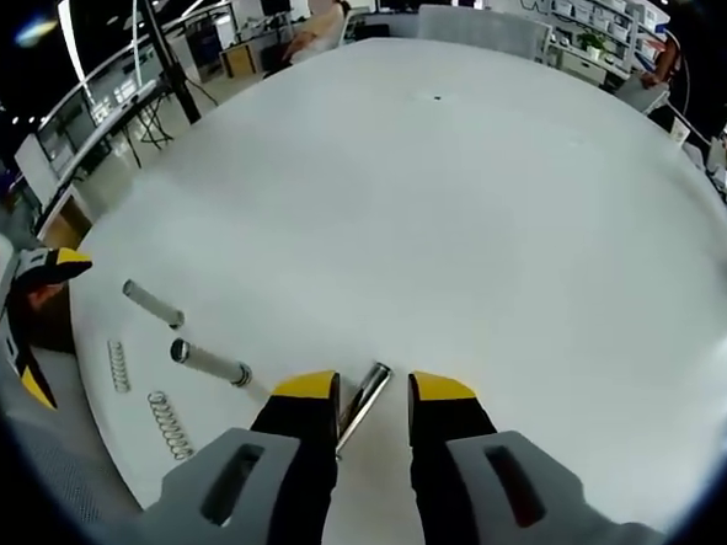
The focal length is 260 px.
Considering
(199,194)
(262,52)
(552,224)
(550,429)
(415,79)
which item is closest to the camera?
(550,429)

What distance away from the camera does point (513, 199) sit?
0.615ft

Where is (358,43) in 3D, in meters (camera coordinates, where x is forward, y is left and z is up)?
(0.674, 0.020, 0.829)

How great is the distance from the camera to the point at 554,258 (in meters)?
0.154

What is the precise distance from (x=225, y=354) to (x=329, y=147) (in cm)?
22.8

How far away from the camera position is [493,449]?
50mm

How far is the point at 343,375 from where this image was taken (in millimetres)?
136

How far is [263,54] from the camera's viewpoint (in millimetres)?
2904

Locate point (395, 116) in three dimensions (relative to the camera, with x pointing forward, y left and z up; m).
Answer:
(0.285, -0.040, 0.197)

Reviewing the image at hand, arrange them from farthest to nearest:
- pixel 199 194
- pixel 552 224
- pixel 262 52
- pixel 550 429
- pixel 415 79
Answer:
pixel 262 52 > pixel 415 79 > pixel 199 194 > pixel 552 224 > pixel 550 429

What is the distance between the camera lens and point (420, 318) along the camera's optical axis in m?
0.148

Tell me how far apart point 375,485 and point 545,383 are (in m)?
0.109

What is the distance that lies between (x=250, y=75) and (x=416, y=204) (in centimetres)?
466.7

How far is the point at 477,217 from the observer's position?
7.17 inches

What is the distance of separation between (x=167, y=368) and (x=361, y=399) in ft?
0.491

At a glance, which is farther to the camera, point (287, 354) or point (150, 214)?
point (150, 214)

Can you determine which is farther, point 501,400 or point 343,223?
point 343,223

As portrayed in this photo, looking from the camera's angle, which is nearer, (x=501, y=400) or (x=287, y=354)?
(x=501, y=400)

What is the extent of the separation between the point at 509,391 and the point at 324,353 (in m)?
0.108

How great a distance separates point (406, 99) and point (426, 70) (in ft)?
0.608

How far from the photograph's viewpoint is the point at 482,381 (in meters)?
0.123

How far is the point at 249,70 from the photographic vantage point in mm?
3132

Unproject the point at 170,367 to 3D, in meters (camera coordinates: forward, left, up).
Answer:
(0.147, 0.146, -0.073)
